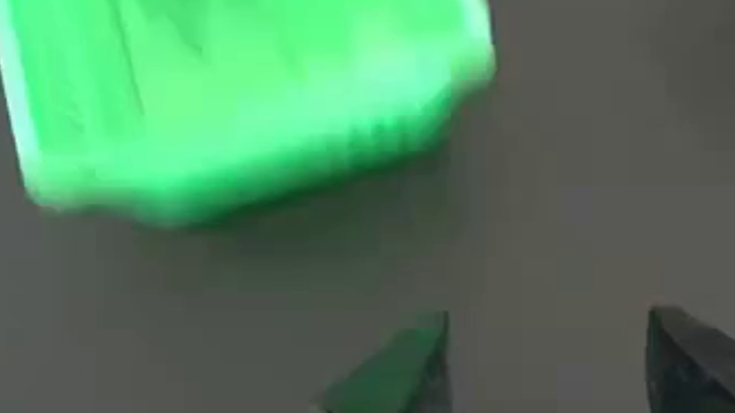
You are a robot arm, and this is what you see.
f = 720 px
From the camera's point of view, which is nearer: point (x=365, y=132) or point (x=671, y=367)? Answer in JSON.
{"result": "point (x=671, y=367)"}

From the camera's point of view, which is nearer: point (x=693, y=405) or point (x=45, y=198)? Answer in JSON.
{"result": "point (x=693, y=405)"}

From the camera's point of view, which is nearer: point (x=651, y=1) or point (x=52, y=49)? Answer in JSON.
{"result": "point (x=52, y=49)"}

Point (x=671, y=367) to point (x=52, y=49), how far, in millimeters? A rough figure will do. Answer in JSON.
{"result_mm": 173}

